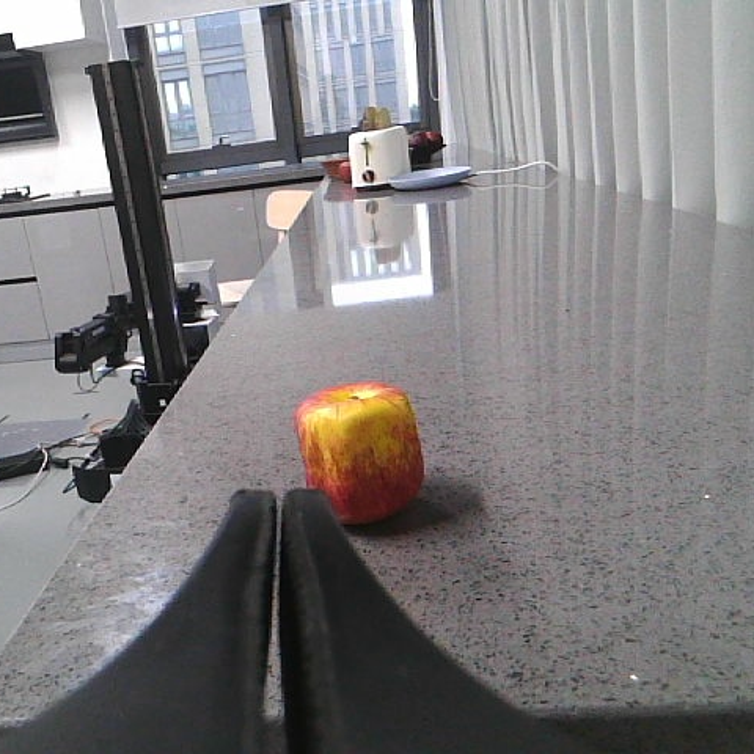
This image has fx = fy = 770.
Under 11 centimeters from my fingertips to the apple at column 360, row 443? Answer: Nope
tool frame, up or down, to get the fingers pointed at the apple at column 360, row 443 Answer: Down
